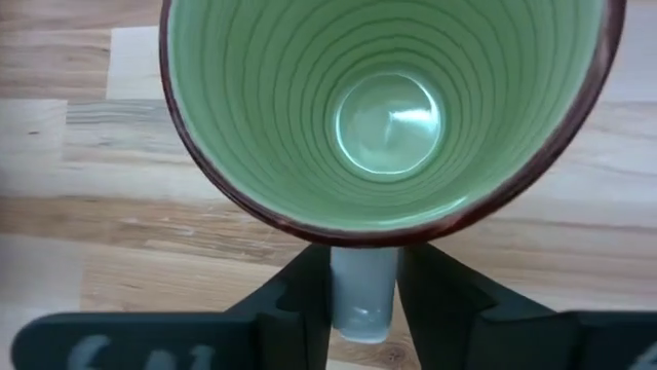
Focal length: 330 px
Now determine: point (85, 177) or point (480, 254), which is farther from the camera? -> Of point (85, 177) and point (480, 254), the one sitting further away is point (85, 177).
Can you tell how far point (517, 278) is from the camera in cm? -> Seen from the camera, point (517, 278) lies at a depth of 15.0 centimeters.
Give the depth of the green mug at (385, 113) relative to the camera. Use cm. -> The camera is separated from the green mug at (385, 113) by 13.4 centimeters.
